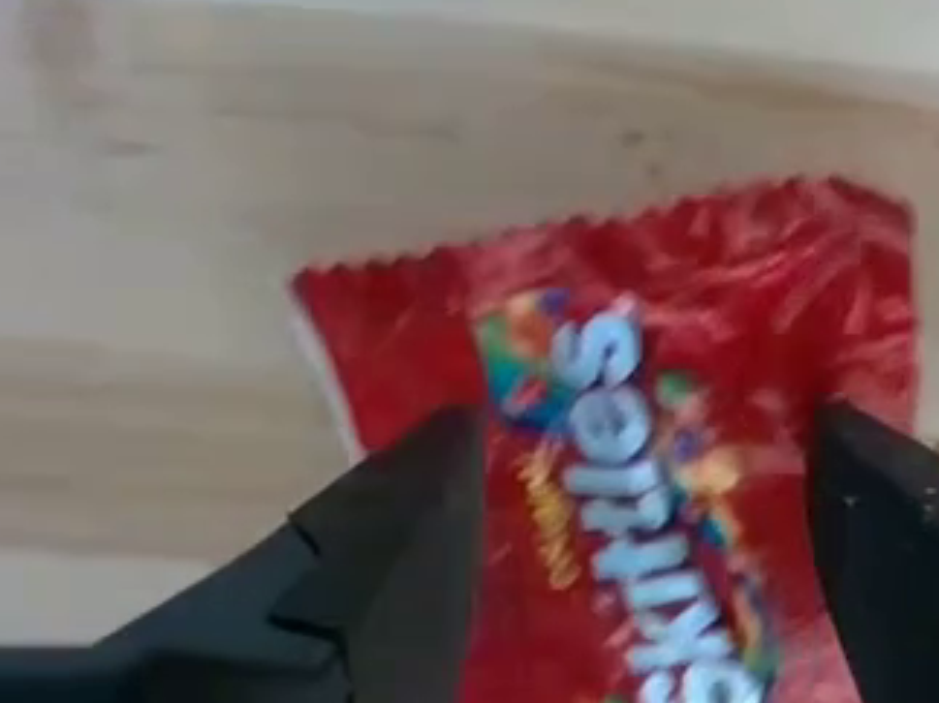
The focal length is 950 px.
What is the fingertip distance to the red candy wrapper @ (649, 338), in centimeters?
roughly 1.6 cm
